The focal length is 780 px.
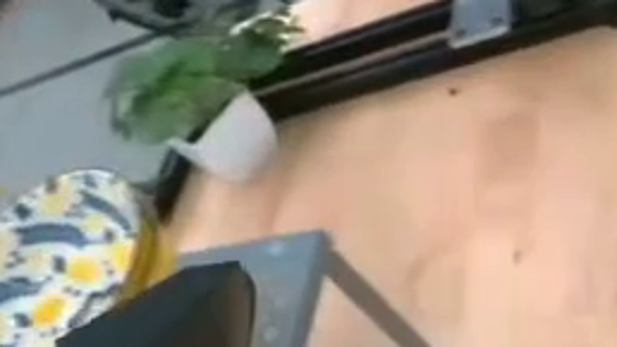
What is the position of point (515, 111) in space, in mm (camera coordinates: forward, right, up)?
(555, 152, 46)

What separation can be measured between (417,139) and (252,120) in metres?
0.148

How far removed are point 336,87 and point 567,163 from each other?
24.4 centimetres

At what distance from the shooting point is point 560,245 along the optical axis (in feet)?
1.517

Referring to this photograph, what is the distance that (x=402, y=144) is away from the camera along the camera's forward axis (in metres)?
0.606

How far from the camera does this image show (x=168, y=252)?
0.372 metres

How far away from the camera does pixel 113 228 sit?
1.139ft

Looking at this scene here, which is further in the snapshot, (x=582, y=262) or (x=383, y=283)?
(x=383, y=283)

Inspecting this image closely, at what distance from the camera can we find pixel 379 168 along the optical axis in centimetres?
60.3

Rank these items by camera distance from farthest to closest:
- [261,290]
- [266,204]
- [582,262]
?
[266,204] → [582,262] → [261,290]

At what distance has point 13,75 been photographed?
3.889 metres

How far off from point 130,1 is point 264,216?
206.4 cm

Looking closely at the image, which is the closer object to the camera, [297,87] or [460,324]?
[460,324]

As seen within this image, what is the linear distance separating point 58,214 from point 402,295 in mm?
236

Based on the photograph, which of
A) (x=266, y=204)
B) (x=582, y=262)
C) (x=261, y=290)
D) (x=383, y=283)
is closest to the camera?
(x=261, y=290)

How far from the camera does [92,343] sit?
8.0cm

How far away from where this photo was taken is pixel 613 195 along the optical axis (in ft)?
1.513

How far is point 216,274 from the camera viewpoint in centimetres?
9.7

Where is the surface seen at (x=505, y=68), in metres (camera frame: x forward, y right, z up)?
(0.590, 0.155, 0.082)

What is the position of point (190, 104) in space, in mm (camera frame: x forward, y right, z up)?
(614, -90, 54)

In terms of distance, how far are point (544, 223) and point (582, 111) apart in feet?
0.307

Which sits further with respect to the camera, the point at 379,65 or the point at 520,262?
the point at 379,65

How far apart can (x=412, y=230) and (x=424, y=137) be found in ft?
0.288
